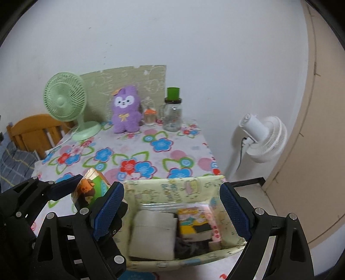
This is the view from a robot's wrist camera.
Which is nearer to the camera, would you say: the basket located at [164, 187] or the white folded cloth located at [153, 235]?
the white folded cloth
i need the depth for the colourful packet located at [192, 219]
Use m.
approximately 0.205m
Check whether the distance from the camera to the purple plush toy located at [126, 110] is below 0.22m.
no
depth from camera for the green desk fan located at [64, 101]
Use m.
approximately 0.361m
Quick one: depth of the green lid located at [173, 94]? Use m.
approximately 0.495m
